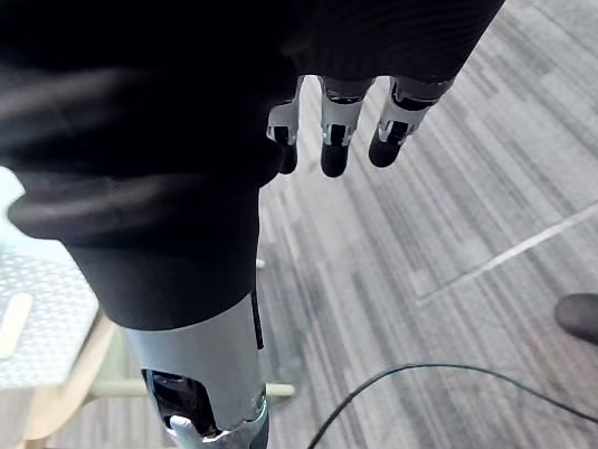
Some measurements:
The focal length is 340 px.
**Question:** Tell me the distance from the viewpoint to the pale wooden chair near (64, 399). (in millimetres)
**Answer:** Roughly 522 mm from the viewpoint.

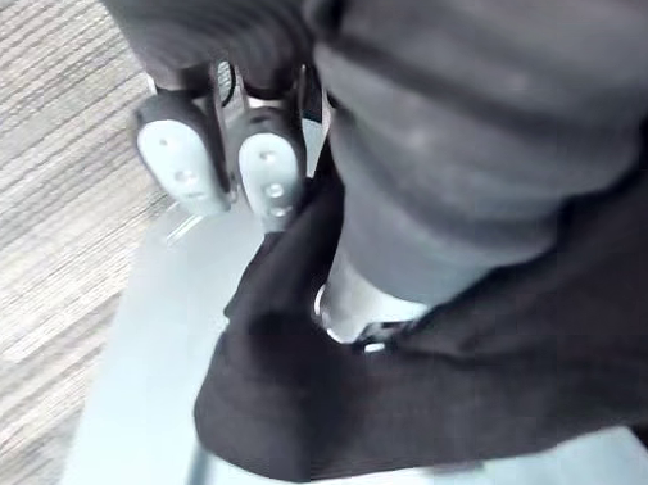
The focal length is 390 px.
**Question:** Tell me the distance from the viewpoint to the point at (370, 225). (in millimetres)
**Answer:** Roughly 64 mm from the viewpoint.

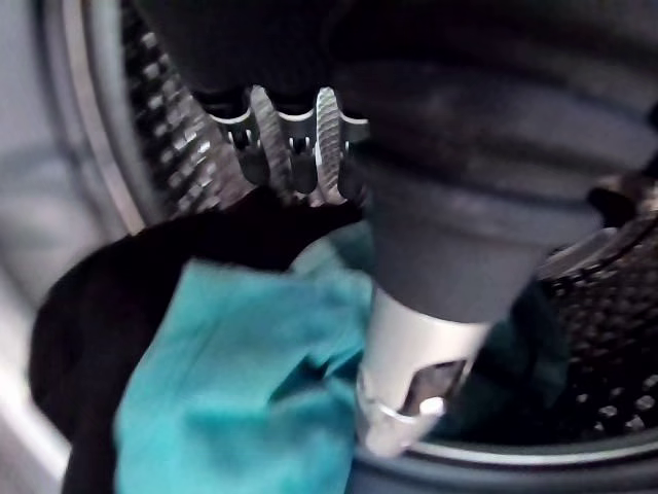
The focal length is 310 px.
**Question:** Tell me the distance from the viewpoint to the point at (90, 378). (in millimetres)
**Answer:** Roughly 123 mm from the viewpoint.

